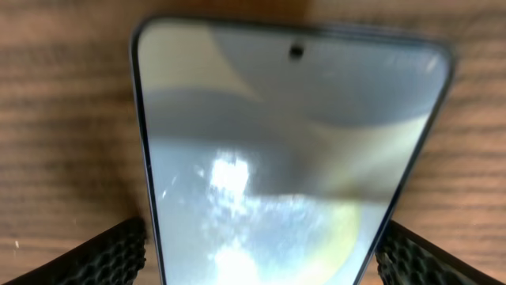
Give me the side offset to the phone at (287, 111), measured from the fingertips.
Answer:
Right: 1.0 centimetres.
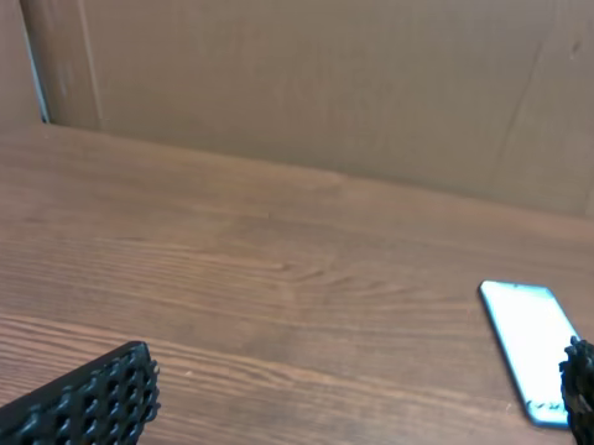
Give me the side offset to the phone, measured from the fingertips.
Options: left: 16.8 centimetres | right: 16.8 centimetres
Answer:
right: 16.8 centimetres
